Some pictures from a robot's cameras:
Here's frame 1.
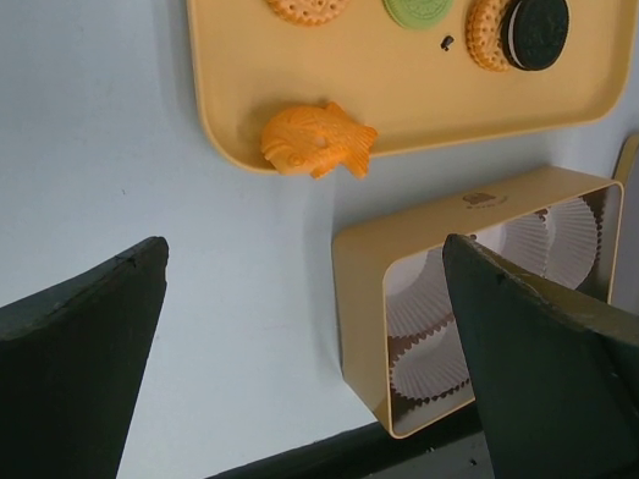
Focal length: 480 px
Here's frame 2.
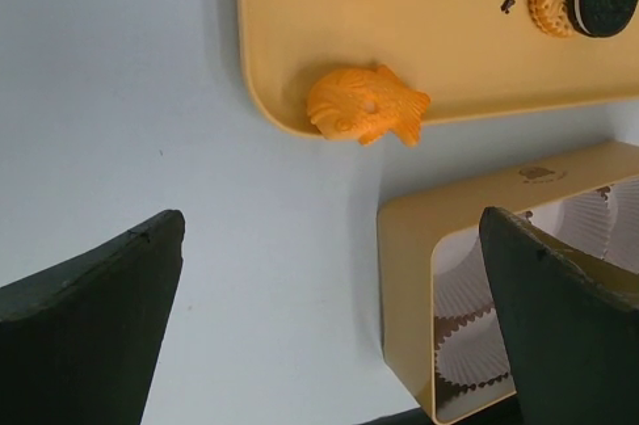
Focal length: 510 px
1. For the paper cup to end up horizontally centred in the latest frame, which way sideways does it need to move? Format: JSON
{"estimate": "left"}
